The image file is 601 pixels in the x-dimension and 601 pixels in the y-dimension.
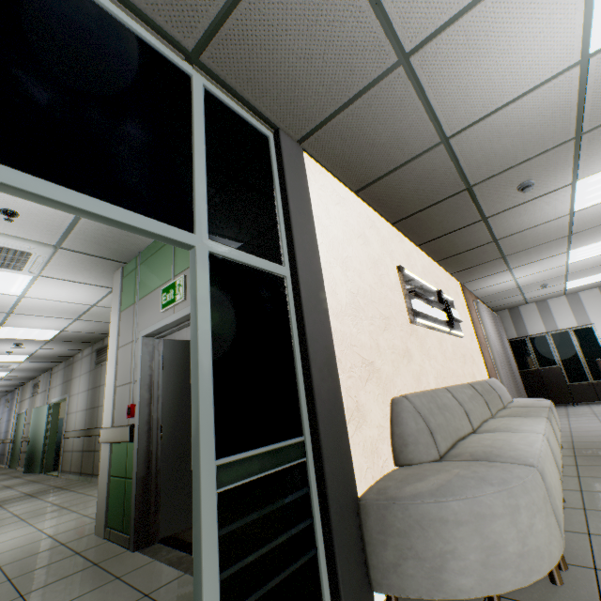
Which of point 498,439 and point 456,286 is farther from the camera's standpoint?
point 456,286

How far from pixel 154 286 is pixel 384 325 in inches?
105

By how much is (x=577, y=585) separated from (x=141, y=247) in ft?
15.8

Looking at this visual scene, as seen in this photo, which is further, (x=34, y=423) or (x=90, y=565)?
(x=34, y=423)

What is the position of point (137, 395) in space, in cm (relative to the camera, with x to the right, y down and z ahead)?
(-181, 106, 334)

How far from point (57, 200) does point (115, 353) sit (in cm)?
335

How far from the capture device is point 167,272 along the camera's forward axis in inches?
134

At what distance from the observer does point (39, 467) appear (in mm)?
9234

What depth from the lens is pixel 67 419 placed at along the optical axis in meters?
8.65

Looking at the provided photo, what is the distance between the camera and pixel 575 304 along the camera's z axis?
952 cm

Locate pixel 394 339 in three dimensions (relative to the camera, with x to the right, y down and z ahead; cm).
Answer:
(97, 40, 308)

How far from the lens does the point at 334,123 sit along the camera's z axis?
8.16 ft

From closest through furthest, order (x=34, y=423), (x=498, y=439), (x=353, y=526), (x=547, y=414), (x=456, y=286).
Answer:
(x=353, y=526), (x=498, y=439), (x=547, y=414), (x=456, y=286), (x=34, y=423)

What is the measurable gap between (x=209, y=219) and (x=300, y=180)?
1043 millimetres

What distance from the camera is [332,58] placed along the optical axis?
201cm

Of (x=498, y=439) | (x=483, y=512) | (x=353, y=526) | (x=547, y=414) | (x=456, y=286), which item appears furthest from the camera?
(x=456, y=286)

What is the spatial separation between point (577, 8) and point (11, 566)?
6.42 metres

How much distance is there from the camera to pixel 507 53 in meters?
2.12

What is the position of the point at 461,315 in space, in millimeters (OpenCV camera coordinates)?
(3283, 297, 6125)

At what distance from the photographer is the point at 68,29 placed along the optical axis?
1395mm

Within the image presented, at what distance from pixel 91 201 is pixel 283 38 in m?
1.56

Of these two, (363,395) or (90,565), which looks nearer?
(363,395)

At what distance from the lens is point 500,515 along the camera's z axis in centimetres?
158
